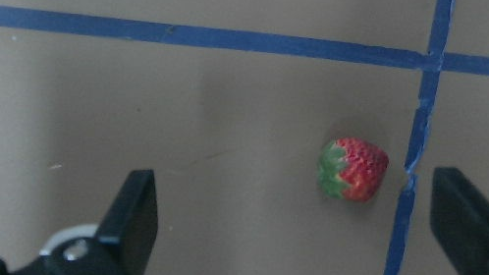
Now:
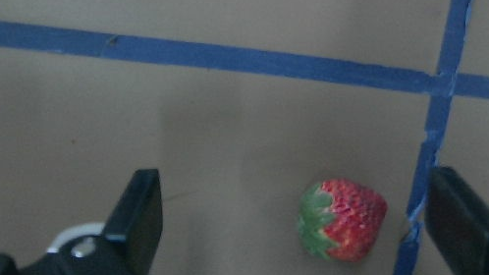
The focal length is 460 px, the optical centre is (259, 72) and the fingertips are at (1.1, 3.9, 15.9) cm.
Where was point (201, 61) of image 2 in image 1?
[240, 45]
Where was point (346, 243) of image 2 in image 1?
[356, 184]
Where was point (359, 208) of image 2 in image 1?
[367, 157]
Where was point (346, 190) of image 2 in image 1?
[356, 145]
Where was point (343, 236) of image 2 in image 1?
[354, 179]
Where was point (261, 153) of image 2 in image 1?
[287, 117]
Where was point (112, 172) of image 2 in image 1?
[168, 135]
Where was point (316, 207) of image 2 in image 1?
[333, 158]
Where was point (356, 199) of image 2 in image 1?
[364, 151]
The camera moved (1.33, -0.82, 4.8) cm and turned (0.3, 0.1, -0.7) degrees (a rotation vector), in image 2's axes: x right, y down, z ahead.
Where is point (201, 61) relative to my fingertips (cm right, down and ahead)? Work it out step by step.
In image 1: (240, 45)
Lens distortion: small
Corrected for the turn = (240, 45) rotated by (-0.3, -0.1, 0.7) degrees = (240, 47)
Disparity in x = 240 - 201 = 39 px
Pixels from centre = 240 - 259 = -19 px
Depth = (focal length * move right - pixels from centre * move ahead) / disparity = (460 * 1.33 - (-19) * 4.8) / 39 = (611.8 - (-91.2)) / 39 = 703 / 39 = 18.0 cm
Right of the camera = (x - centre x) * depth / focal length = (201 - 259) * 18.0 / 460 = -2.3 cm
Down from the camera = (y - centre y) * depth / focal length = (61 - 72) * 18.0 / 460 = -0.4 cm
Offset = (right, down, depth) - fingertips = (-2.3, -0.4, 18.0) - (1.1, 3.9, 15.9) = (-3.4, -4.3, 2.1) cm
Is that point where the fingertips would close? no
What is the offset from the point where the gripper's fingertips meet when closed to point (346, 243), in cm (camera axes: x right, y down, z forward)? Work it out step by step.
In image 1: (356, 184)
Lens distortion: small
Corrected for the turn = (356, 184) rotated by (-0.3, -0.1, 0.7) degrees = (354, 188)
Disparity in y = 188 - 243 = -55 px
Pixels from centre = 188 - 72 = 116 px
Depth = (focal length * move down - pixels from centre * move ahead) / disparity = (460 * (-0.82) - 116 * 4.8) / (-55) = (-377.2 - 556.8) / (-55) = -934 / (-55) = 17.0 cm
Right of the camera = (x - centre x) * depth / focal length = (346 - 259) * 17.0 / 460 = 3.2 cm
Down from the camera = (y - centre y) * depth / focal length = (243 - 72) * 17.0 / 460 = 6.3 cm
Offset = (right, down, depth) - fingertips = (3.2, 6.3, 17.0) - (1.1, 3.9, 15.9) = (2.1, 2.4, 1.1) cm
Is that point where the fingertips would close? no
